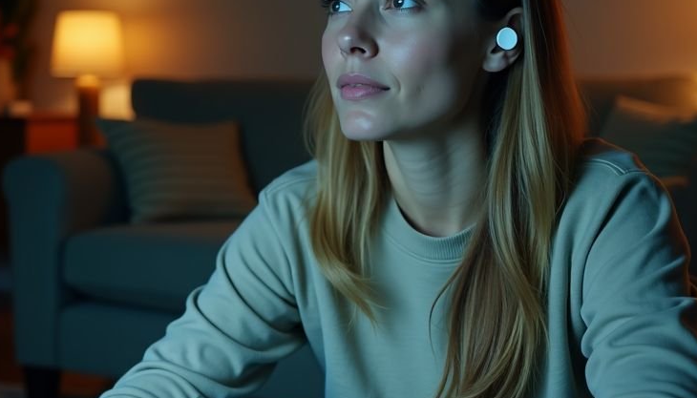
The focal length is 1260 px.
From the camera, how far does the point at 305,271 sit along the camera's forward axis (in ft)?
4.57

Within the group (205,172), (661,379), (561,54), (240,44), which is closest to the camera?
(661,379)

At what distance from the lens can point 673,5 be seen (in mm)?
3975

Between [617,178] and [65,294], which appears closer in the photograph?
[617,178]

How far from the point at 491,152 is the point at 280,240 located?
25 centimetres

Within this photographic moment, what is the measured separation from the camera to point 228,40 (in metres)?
4.80

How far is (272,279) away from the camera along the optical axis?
139cm

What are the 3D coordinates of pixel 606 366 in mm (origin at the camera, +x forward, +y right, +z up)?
(1153, 231, -150)

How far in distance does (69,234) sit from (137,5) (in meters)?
1.92

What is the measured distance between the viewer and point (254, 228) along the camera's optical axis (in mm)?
1405

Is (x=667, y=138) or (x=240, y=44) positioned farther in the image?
(x=240, y=44)

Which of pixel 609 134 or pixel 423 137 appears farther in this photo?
pixel 609 134

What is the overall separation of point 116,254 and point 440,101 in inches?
80.4

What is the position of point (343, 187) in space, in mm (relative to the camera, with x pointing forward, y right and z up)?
(1387, -6, 13)

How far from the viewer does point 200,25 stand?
4865mm

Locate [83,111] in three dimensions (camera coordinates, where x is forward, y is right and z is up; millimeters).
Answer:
(4699, -1003, 332)

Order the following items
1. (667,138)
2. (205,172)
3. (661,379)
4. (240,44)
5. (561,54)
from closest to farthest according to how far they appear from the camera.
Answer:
(661,379) → (561,54) → (667,138) → (205,172) → (240,44)

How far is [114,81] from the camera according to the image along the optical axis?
5.03 m

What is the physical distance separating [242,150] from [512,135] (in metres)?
2.53

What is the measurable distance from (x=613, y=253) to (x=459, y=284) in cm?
17

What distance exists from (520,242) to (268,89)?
2626mm

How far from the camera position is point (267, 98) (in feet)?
12.6

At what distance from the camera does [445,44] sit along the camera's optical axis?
4.19ft
